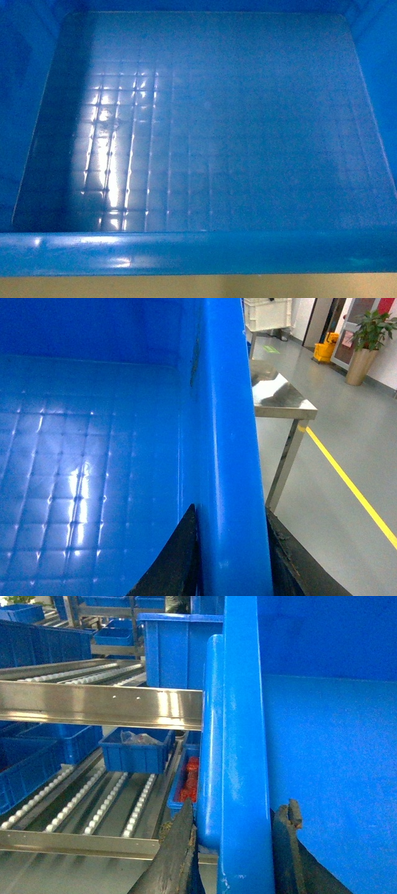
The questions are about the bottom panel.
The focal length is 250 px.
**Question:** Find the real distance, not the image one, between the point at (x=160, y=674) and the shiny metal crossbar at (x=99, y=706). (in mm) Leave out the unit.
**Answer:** 177

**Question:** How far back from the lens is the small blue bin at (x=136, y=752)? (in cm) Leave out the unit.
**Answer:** 137.8

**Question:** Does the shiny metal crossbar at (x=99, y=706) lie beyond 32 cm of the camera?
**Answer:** yes

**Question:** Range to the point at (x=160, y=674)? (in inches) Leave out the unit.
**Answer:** 25.3

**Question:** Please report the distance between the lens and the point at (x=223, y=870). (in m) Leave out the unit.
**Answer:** 0.069

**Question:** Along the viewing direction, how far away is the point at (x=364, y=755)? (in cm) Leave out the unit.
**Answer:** 26.5

